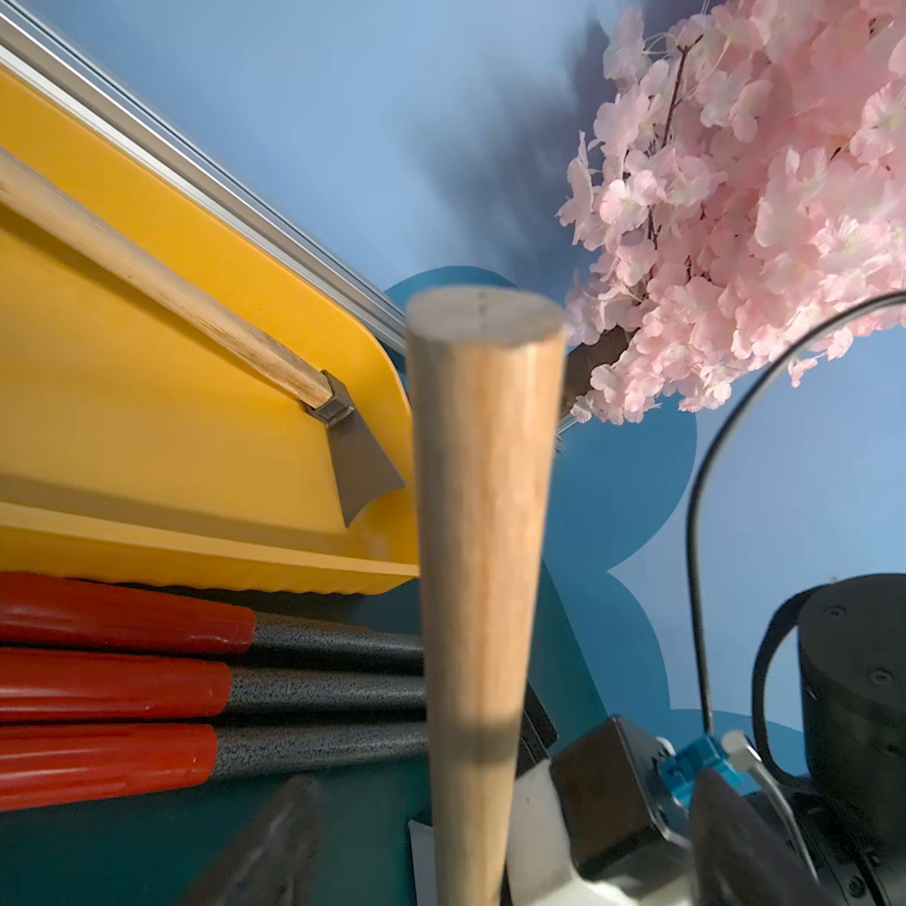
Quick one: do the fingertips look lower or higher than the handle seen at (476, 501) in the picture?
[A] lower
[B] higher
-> A
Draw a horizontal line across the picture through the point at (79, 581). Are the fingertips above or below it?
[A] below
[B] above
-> A
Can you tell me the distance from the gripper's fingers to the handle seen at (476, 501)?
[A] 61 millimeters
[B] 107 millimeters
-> A
